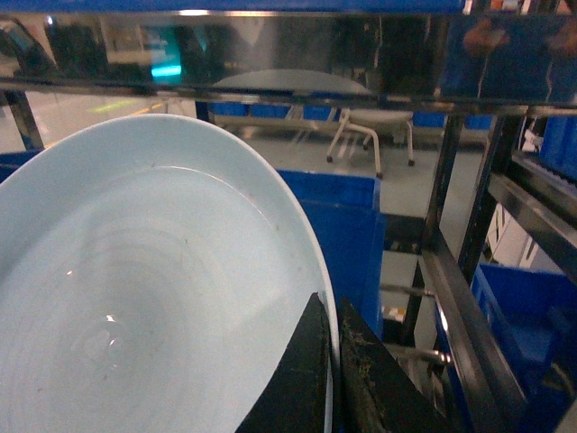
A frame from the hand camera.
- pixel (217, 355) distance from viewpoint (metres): 0.115
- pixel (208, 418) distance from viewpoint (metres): 0.108
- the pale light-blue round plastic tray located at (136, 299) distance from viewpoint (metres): 0.132
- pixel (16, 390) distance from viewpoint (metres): 0.127
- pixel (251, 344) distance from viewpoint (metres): 0.111
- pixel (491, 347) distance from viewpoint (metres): 0.526
